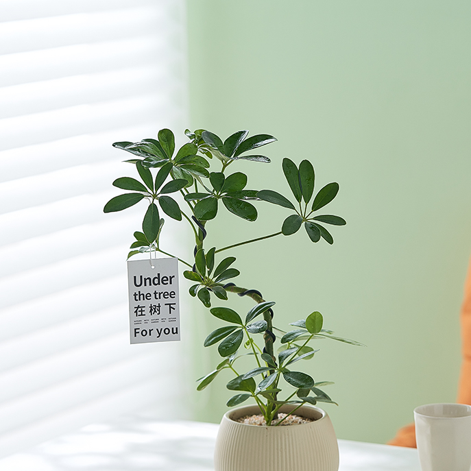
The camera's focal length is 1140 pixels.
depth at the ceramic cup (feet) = 5
